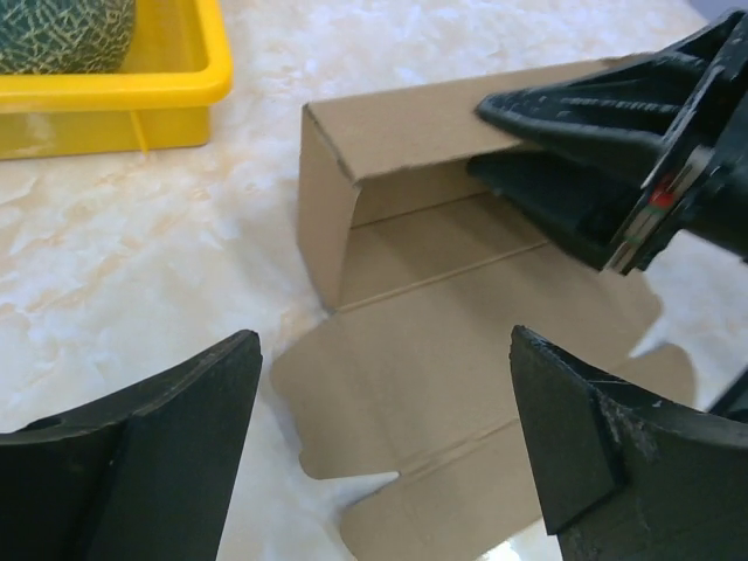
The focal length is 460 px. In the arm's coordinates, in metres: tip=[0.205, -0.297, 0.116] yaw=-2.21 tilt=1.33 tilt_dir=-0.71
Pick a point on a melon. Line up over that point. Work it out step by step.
Melon: pixel (48, 35)
Spot straight below the gripper: (330, 399)
Error right in the image ≈ -0.141 m
Error up in the image ≈ 0.127 m
Image right, in the arm's axes = (cos(yaw), sin(yaw)) = (cos(-2.21), sin(-2.21)) = (-0.597, -0.803)
Image up, in the arm's axes = (-sin(yaw), cos(yaw)) = (0.803, -0.597)
Move = error right × image right + error up × image up = -0.141 × (-0.597, -0.803) + 0.127 × (0.803, -0.597) = (0.186, 0.037) m
Goal = tip + move = (0.205, -0.297) + (0.186, 0.037) = (0.391, -0.260) m
Distance to move = √(0.186² + 0.037²) = 0.190 m
Lined up before moving (within 0.02 m)? 0.190 ≥ 0.02, so no
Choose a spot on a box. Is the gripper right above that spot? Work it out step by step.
Box: pixel (427, 265)
Spot straight below the gripper: (330, 399)
Error right in the image ≈ 0.055 m
Error up in the image ≈ 0.083 m
Image right, in the arm's axes = (cos(yaw), sin(yaw)) = (cos(-2.21), sin(-2.21)) = (-0.597, -0.803)
Image up, in the arm's axes = (-sin(yaw), cos(yaw)) = (0.803, -0.597)
Move = error right × image right + error up × image up = 0.055 × (-0.597, -0.803) + 0.083 × (0.803, -0.597) = (0.034, -0.094) m
Goal = tip + move = (0.205, -0.297) + (0.034, -0.094) = (0.239, -0.391) m
Distance to move = √(0.034² + (-0.094)²) = 0.100 m
Lined up (within 0.02 m)? 0.100 ≥ 0.02, so no
